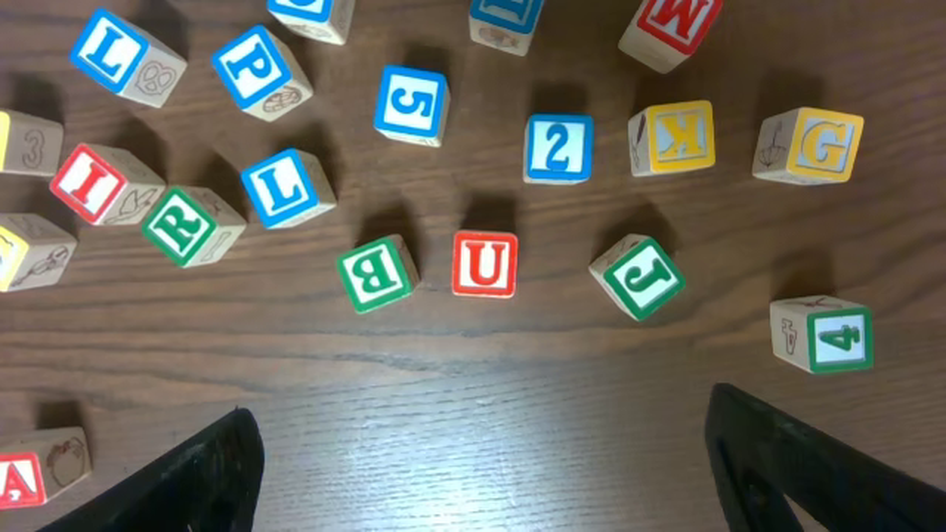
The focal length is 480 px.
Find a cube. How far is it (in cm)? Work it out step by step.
Pixel: (123, 58)
Opposite edges: (110, 91), (145, 31)
Span in pixels = √((145 - 110)² + (91 - 31)²) = 69 px
True span ≈ 3.3 cm
Distance from the camera = focal length · true span / span in pixels = 480 · 3.3 / 69 = 23.0 cm
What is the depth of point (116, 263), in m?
0.267
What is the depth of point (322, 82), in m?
0.253
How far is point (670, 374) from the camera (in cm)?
26.3
